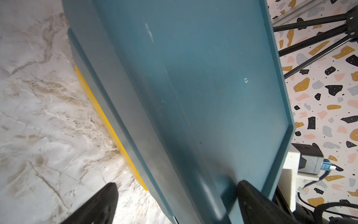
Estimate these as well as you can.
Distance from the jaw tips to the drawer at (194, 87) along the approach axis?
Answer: 0.010 m.
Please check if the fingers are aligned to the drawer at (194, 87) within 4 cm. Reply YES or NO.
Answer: NO.
